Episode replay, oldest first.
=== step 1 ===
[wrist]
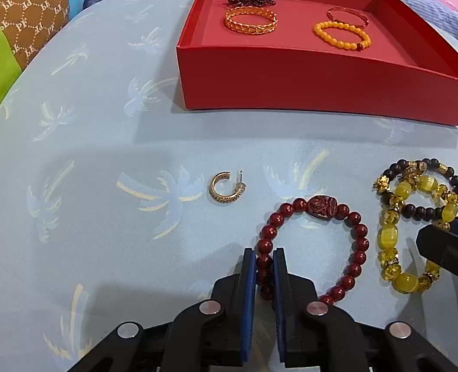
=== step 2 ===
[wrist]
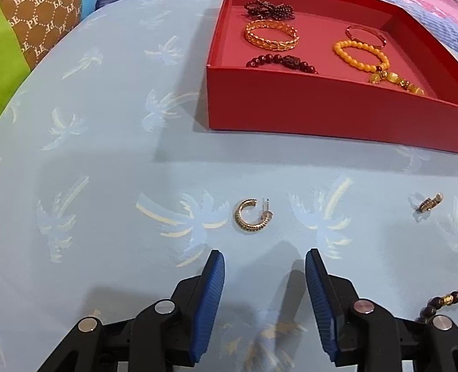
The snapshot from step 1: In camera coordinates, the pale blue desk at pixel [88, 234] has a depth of 133 millimetres.
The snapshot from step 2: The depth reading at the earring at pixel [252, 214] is 144 millimetres.
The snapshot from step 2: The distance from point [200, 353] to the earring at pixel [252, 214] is 85 millimetres.
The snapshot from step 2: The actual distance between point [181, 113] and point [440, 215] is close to 198 millimetres.
